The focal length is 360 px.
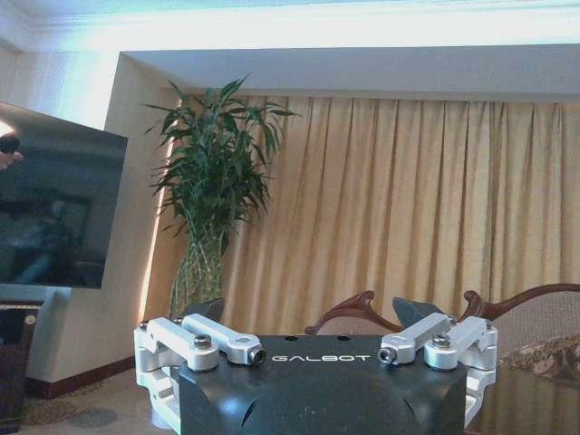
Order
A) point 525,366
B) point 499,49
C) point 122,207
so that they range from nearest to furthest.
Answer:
point 525,366, point 499,49, point 122,207

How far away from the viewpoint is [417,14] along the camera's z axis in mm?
1950

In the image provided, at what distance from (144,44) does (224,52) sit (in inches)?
22.11

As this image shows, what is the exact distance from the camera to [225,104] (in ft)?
7.55

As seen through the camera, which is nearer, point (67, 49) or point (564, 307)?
point (564, 307)

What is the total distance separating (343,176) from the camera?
2.76 metres

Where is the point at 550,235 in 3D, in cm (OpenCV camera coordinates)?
(175.8, 8.6, 239.7)

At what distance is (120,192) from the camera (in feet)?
8.42

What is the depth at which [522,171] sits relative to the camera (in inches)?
98.29

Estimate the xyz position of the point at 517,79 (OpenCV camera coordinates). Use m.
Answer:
(1.388, -0.881, 2.173)

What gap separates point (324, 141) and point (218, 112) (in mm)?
951

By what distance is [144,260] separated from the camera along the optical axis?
113.79 inches

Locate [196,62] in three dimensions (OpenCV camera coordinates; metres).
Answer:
(-0.651, -1.100, 2.434)

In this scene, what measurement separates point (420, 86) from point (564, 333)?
1.68 m

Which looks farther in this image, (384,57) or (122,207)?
(122,207)

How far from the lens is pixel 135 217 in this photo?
2743mm

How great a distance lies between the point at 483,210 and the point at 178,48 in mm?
2306

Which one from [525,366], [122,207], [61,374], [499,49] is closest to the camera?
[525,366]

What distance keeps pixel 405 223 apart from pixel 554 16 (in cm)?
140.9

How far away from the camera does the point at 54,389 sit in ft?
7.16

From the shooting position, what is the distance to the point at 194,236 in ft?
7.10

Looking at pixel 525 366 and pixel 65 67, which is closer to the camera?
pixel 525 366

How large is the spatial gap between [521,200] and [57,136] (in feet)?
9.82
